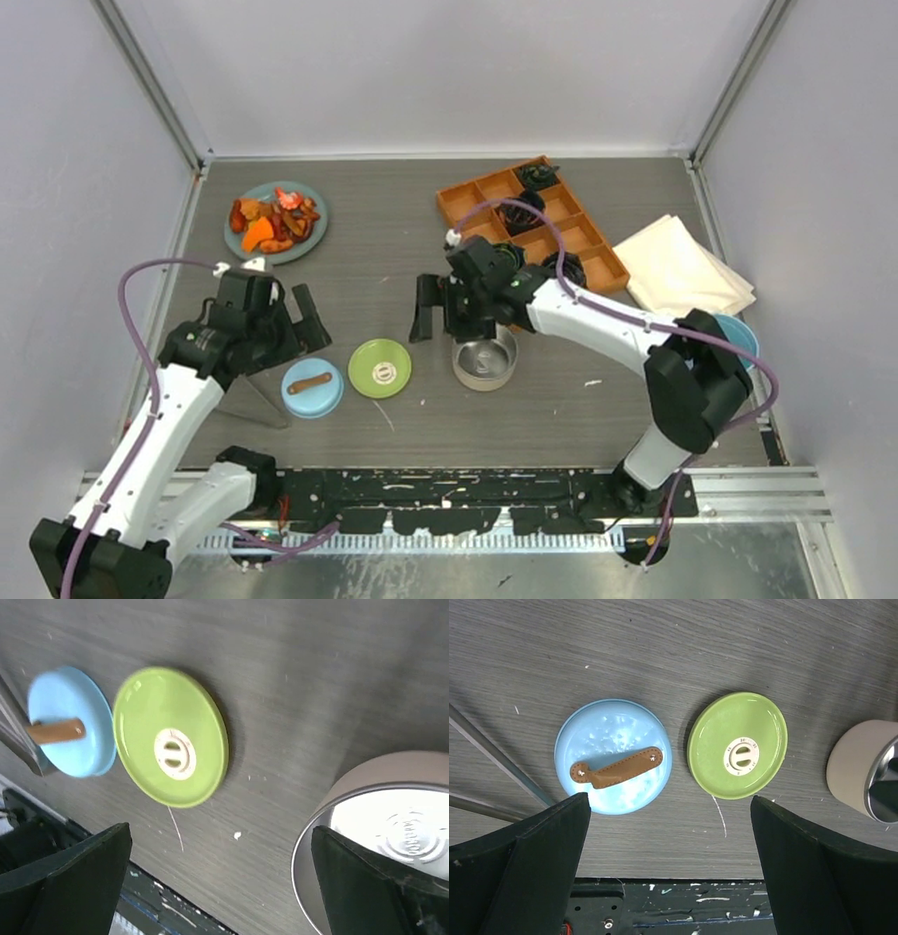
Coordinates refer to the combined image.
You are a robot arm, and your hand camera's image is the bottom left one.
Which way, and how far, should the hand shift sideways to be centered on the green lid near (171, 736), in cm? Left: 4.1 cm.
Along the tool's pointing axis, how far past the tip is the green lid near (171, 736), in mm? 116 mm.
